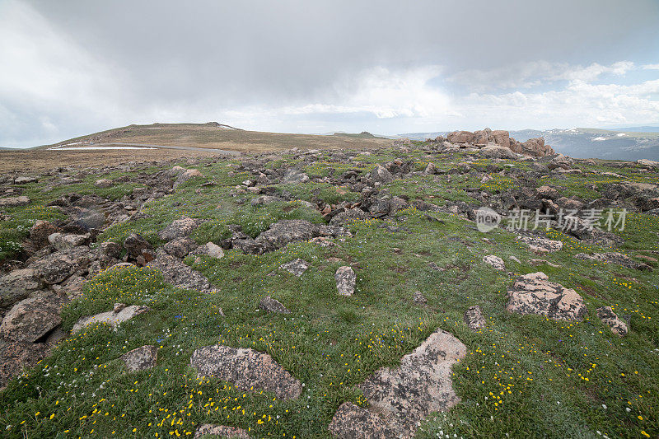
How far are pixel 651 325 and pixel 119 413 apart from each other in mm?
22306

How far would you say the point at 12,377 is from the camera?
9156 mm

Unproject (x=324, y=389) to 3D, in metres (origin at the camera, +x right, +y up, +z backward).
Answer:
(-0.17, -6.40, -9.45)

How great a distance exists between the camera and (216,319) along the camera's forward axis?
12.8m

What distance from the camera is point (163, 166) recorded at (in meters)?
54.2

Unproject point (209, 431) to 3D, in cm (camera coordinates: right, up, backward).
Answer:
(-384, -680, -802)

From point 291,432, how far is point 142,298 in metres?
10.6

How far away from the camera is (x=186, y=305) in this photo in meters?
13.5

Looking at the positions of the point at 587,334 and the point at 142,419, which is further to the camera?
the point at 587,334

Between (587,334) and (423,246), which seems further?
(423,246)

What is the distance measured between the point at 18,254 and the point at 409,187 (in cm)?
3849

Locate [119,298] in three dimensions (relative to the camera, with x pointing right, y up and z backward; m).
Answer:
(-11.07, -4.17, -13.23)

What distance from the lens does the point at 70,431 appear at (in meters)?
7.85

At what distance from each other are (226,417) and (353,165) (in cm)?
4466

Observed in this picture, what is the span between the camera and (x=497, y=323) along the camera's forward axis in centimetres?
1223

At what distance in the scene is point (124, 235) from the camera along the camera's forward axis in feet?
67.3

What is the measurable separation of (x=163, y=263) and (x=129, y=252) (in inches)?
147

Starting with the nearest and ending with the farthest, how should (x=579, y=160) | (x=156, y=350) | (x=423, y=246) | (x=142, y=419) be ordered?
(x=142, y=419) < (x=156, y=350) < (x=423, y=246) < (x=579, y=160)

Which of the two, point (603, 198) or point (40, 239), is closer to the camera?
point (40, 239)

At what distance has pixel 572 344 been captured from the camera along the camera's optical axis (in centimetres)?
1080

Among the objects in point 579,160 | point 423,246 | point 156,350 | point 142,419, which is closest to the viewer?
point 142,419

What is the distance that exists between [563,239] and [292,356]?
24.5 metres

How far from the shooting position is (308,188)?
3328 centimetres
